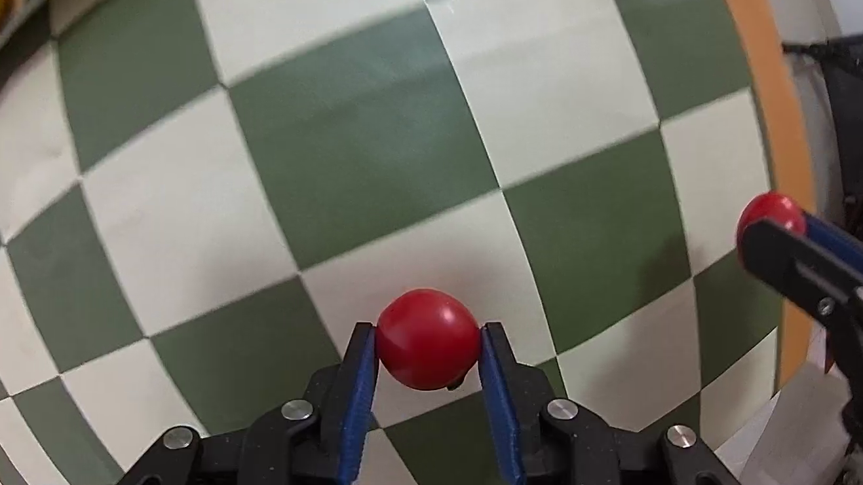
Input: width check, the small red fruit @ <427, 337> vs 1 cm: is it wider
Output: yes
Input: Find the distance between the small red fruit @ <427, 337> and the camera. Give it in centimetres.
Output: The small red fruit @ <427, 337> sits about 11.3 cm away.
